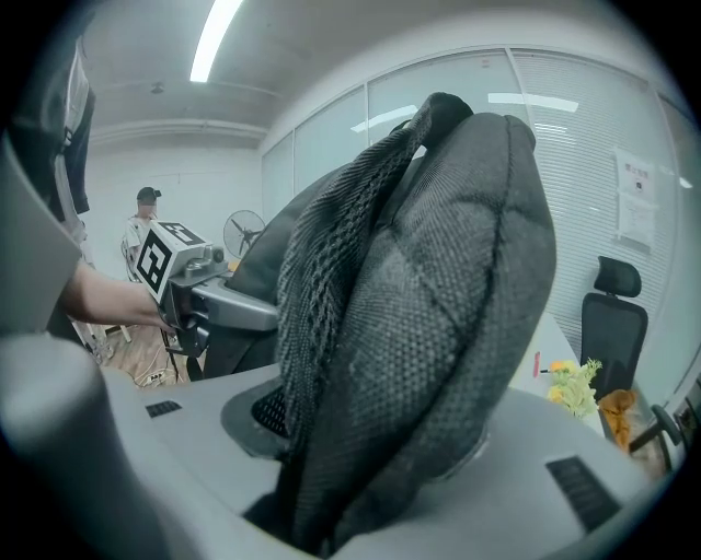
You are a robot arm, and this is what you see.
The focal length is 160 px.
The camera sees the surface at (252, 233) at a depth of 7.4 feet.
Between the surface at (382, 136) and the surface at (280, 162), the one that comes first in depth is the surface at (382, 136).
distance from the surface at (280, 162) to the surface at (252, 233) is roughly 3.7 feet
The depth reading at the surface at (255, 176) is 7.5 feet.
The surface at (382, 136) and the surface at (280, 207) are 5.3 feet apart.
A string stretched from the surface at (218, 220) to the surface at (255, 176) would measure 3.1 feet.
